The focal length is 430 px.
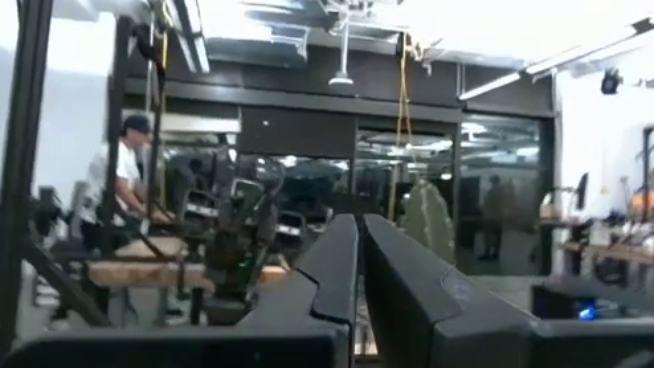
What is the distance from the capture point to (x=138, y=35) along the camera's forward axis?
205.4 cm

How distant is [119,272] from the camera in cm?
164.3

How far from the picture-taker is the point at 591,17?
4.029 metres

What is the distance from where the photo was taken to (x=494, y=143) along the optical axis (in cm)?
518.2

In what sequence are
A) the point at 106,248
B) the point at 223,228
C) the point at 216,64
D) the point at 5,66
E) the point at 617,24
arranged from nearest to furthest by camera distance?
the point at 223,228
the point at 106,248
the point at 5,66
the point at 617,24
the point at 216,64

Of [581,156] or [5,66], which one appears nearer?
[5,66]

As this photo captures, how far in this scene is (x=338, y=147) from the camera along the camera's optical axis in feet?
15.961

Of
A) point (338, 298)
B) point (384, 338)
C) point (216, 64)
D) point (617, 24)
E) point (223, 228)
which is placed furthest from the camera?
point (216, 64)

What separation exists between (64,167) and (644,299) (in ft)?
14.850

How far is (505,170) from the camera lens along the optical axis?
5.180 m

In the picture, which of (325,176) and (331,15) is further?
(325,176)

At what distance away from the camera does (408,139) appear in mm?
5013

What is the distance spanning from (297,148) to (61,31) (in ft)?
8.093

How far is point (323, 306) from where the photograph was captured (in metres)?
0.063

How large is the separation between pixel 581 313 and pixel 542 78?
3.302m

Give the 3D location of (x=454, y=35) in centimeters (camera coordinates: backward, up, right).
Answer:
(-443.0, 157.1, 134.5)

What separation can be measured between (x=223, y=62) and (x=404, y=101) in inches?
83.60

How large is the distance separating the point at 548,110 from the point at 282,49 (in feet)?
11.128

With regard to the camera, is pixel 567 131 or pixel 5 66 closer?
pixel 5 66

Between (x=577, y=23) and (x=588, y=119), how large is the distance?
4.481ft

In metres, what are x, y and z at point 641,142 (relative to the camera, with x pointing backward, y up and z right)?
(-4.594, 0.454, 3.411)

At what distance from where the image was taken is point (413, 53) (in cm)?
479.7

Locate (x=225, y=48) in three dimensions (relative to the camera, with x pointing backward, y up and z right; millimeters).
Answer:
(-4634, 1495, -1114)
